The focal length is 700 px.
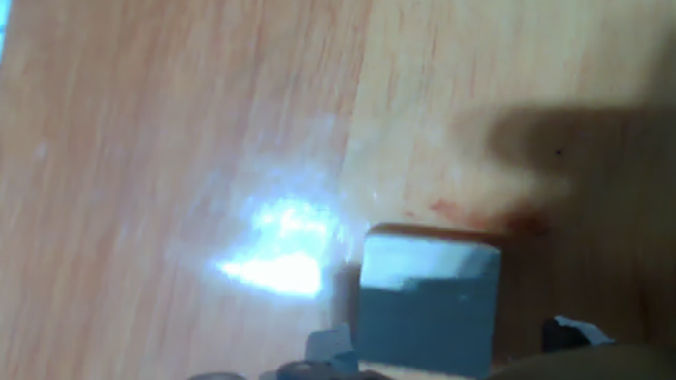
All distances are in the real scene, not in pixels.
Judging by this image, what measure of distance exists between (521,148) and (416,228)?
57 millimetres

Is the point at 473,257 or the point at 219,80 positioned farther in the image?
the point at 219,80

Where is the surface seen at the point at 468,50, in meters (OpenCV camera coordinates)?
(0.057, -0.061, 0.305)

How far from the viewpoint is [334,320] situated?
1.014 ft

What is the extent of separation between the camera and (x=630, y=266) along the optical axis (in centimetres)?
30.1

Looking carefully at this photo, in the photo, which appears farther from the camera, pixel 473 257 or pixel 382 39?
pixel 382 39

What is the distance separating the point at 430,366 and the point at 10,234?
20.0 cm

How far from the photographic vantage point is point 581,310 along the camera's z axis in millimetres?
302

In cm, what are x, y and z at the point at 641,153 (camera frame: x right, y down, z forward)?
(12.9, -1.6, 30.0)

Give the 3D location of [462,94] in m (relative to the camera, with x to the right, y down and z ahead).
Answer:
(0.054, -0.042, 0.305)

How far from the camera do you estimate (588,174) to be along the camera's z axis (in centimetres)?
30.2

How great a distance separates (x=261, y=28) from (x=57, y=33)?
94mm

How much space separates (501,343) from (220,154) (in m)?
0.149

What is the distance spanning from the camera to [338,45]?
30.9 cm

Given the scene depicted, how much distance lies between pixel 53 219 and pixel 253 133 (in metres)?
0.101

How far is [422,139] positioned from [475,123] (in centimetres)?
2.4

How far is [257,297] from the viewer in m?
0.311

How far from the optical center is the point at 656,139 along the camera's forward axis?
0.984 feet

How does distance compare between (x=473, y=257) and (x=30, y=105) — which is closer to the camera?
(x=473, y=257)

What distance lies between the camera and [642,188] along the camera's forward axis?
30.0 centimetres

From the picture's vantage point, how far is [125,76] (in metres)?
0.315
